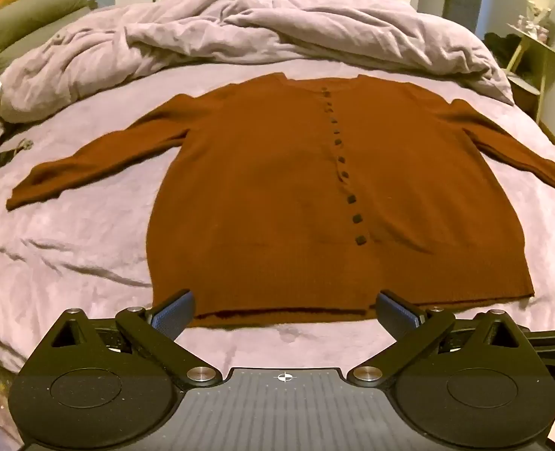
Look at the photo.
what is distance of the spot at pixel (x=378, y=81) to the camera
A: 0.530 metres
B: 1.119 metres

A

Let me know the depth of the spot at pixel (x=295, y=93).
A: 1.255 metres
B: 0.789 metres
C: 0.496 metres
D: 1.996 metres

C

What's the z-distance of the spot at pixel (x=485, y=45) from the camera?
A: 6.740 metres
B: 3.185 metres
C: 1.505 metres

C

The spot at pixel (x=291, y=73) and the spot at pixel (x=127, y=208): which one is nearer to the camera?
A: the spot at pixel (x=127, y=208)
B: the spot at pixel (x=291, y=73)

A

What distance is the spot at pixel (x=384, y=148) from the camera at?
A: 0.214 metres
B: 0.121 metres
C: 0.069 metres
D: 0.378 metres

D

Looking at this photo, what's the depth of the spot at pixel (x=379, y=229)?
A: 0.621 metres
B: 2.942 metres
C: 0.285 metres
D: 1.352 metres

C

